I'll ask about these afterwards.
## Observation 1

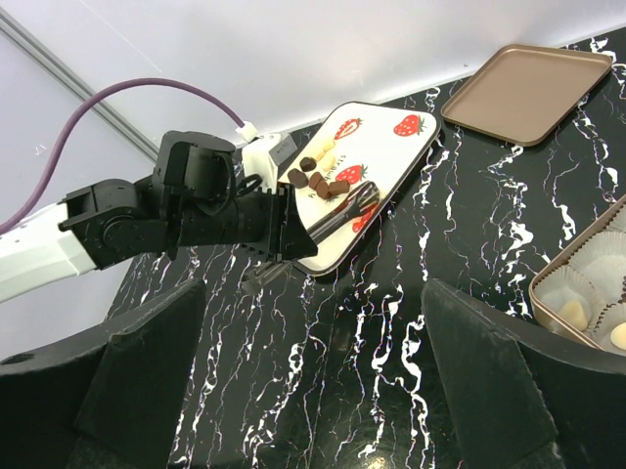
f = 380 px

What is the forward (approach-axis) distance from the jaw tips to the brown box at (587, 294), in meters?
0.131 metres
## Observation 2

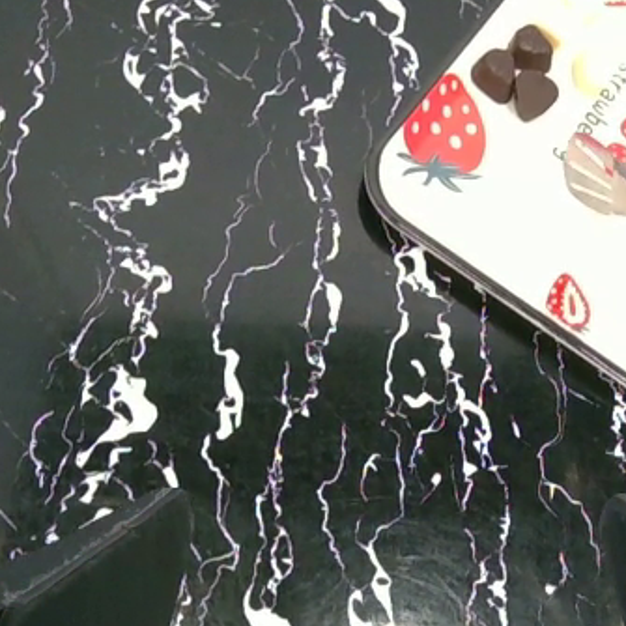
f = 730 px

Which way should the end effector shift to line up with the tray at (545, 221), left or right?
Right
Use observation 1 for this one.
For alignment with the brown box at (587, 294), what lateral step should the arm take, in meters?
0.289 metres to the right
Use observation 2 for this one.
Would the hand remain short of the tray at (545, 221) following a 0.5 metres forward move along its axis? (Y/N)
N
